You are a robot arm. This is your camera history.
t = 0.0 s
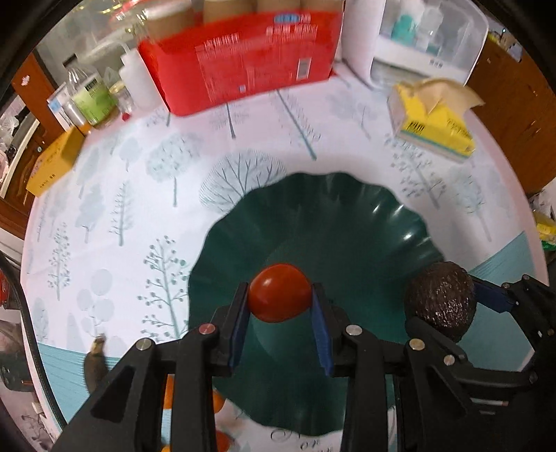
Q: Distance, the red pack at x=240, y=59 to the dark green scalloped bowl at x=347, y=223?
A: 24.9 cm
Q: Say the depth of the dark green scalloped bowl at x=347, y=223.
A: 19.9 cm
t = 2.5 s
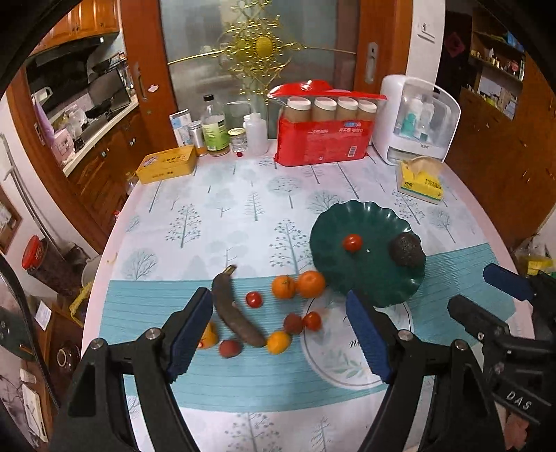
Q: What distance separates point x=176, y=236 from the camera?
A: 43.2 cm
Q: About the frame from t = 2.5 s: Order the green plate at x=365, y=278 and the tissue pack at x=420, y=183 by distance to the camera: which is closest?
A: The green plate
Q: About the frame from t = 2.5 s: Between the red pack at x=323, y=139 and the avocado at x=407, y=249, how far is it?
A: 34.3 cm
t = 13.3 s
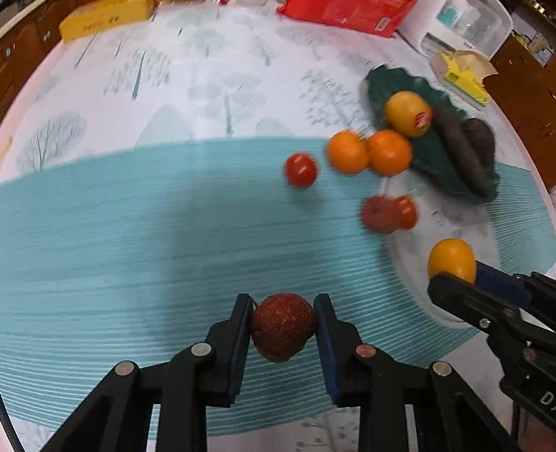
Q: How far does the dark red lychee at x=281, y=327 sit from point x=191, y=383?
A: 4.9 cm
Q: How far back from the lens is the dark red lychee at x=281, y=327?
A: 10.2 cm
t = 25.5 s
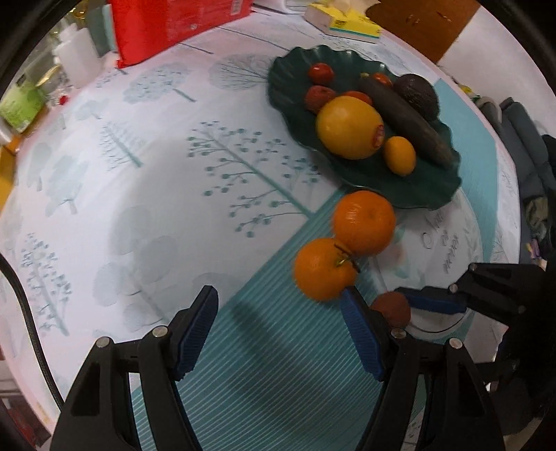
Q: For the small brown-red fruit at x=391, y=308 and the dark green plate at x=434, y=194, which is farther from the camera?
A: The dark green plate
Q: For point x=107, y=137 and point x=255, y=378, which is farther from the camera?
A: Point x=107, y=137
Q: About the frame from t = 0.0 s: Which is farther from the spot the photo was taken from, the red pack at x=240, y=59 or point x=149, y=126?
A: Point x=149, y=126
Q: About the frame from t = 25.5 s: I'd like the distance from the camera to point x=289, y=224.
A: 15.5 cm
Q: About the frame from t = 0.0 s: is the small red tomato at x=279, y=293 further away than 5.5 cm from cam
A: Yep
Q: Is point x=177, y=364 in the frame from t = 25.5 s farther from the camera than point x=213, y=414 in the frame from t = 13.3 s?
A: Nope
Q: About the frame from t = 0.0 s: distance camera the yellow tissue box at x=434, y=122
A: 20.1 cm
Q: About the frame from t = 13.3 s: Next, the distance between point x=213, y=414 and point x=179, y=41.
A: 42.8 cm
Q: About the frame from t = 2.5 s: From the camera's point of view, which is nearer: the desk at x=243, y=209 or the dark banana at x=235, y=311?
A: The dark banana
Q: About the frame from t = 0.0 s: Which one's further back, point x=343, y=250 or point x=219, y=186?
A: Point x=219, y=186
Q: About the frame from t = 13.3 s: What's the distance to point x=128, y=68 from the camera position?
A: 23.9 cm
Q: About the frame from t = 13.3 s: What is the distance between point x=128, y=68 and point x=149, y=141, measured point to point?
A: 15.2 cm
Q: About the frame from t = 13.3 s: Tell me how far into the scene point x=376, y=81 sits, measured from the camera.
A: 28.2 cm
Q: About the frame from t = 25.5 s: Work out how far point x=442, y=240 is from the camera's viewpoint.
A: 17.5 cm
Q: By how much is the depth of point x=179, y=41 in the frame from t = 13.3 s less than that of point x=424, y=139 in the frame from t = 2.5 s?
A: 21.0 cm
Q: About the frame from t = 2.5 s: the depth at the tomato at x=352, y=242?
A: 37.9 cm
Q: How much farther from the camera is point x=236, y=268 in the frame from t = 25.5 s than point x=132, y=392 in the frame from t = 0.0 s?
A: 10.0 cm
